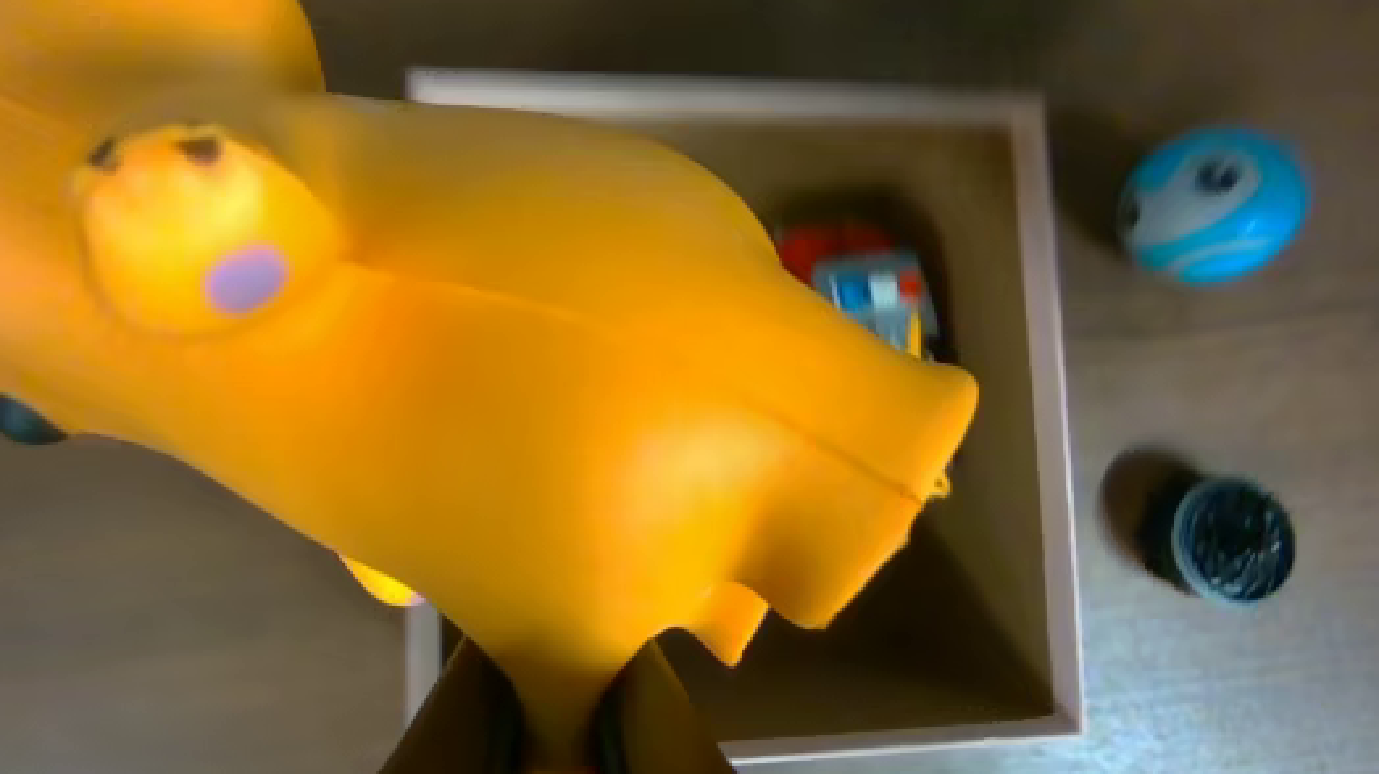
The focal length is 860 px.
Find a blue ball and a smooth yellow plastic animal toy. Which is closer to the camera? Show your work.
Blue ball: at (1214, 193), depth ≈ 31.9 cm
Smooth yellow plastic animal toy: at (443, 317), depth ≈ 7.3 cm
Comparison: 7.3 < 31.9
Closer to the camera: smooth yellow plastic animal toy
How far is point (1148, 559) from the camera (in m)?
0.355
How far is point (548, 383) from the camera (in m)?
0.073
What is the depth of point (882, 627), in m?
0.325
